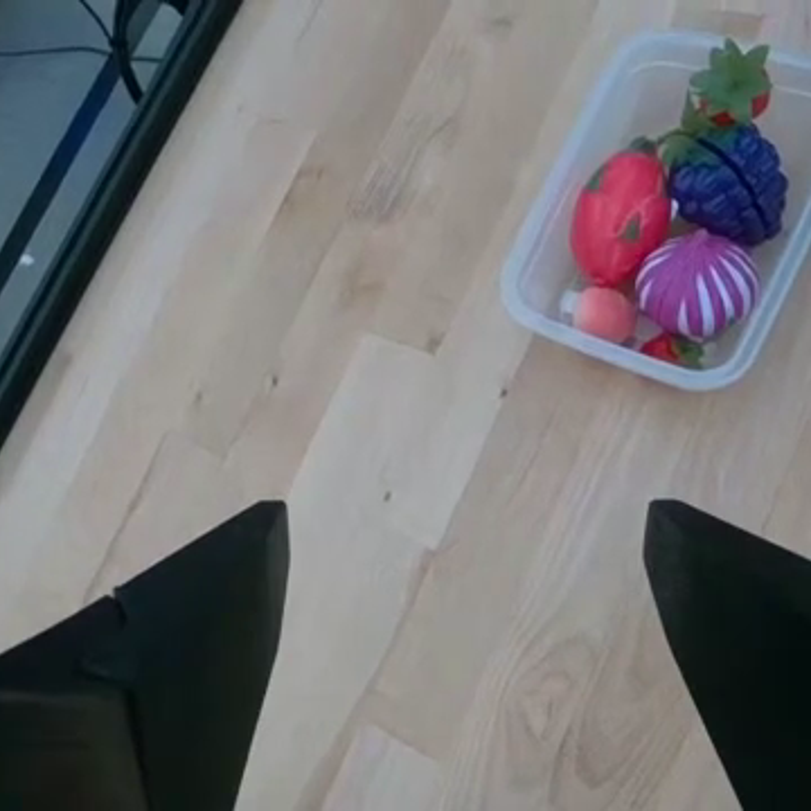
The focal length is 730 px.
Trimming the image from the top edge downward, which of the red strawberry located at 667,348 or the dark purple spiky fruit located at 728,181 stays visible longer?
the red strawberry
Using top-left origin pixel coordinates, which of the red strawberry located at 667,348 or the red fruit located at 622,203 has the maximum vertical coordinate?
the red strawberry
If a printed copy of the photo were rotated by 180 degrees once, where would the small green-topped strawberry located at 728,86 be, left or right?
left
